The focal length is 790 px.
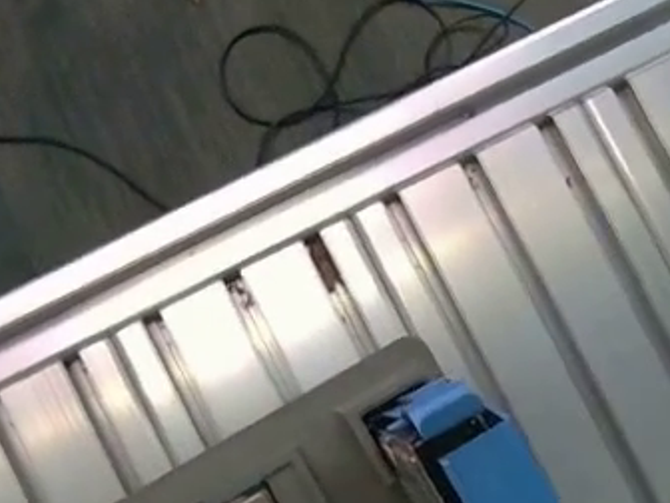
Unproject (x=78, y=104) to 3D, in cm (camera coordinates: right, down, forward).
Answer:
(-39.6, -22.3, 125.4)

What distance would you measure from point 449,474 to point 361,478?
15.2cm

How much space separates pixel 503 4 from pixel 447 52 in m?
0.121

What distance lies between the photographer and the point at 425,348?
1.136 ft

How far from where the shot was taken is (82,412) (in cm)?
34.3

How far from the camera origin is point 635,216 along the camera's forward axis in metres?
0.367

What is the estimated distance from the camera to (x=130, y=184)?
1.234 m

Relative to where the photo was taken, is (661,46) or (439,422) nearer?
(439,422)

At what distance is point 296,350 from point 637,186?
17.4cm

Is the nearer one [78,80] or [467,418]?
[467,418]

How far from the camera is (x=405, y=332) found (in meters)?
0.354

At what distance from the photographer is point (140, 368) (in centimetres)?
34.8

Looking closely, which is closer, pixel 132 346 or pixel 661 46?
pixel 132 346

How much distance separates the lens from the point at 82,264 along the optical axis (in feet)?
1.164

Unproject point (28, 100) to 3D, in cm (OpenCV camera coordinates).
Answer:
(-47.3, -23.0, 125.3)

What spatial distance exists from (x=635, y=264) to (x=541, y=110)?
0.270ft

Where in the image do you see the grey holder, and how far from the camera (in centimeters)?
[298, 450], 33.0 centimeters

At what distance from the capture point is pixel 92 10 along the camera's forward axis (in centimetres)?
128.0
